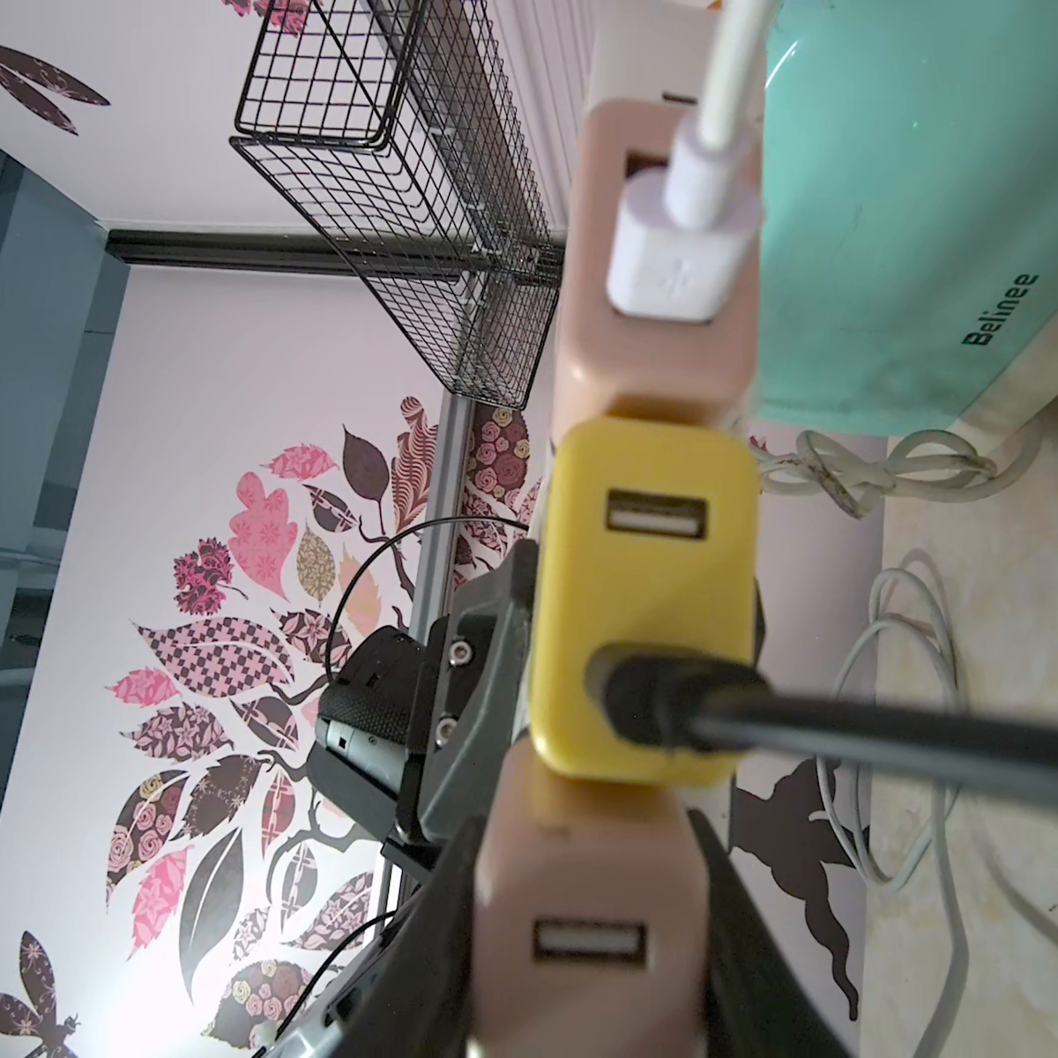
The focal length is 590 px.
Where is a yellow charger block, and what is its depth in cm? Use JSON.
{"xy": [649, 553], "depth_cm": 7.2}
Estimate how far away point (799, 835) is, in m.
0.575
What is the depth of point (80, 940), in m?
0.648
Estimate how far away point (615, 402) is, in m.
0.076
